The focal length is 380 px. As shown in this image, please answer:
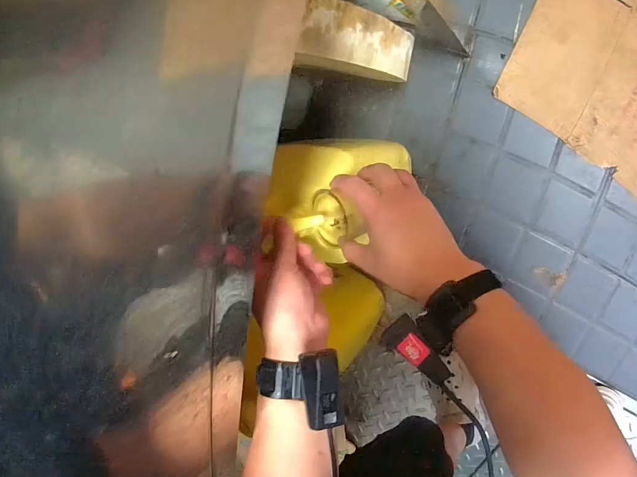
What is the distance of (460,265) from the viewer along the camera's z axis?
1.042 ft

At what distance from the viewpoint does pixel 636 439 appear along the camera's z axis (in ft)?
1.585

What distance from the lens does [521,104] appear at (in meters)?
0.526

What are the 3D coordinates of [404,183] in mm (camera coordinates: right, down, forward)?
(84, -55, 361)

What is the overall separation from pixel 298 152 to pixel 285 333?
24.1cm

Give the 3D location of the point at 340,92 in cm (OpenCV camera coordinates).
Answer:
(4.1, -28.2, 68.4)

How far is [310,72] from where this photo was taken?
2.319 feet

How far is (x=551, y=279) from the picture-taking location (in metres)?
0.568

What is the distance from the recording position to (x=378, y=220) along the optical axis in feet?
1.087

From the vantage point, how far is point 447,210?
0.648 meters

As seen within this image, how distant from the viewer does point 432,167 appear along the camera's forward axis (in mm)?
635

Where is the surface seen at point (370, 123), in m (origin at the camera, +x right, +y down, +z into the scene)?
(0.095, -0.217, 0.674)

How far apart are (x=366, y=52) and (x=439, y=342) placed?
332mm

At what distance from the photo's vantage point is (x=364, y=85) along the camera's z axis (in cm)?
66.2
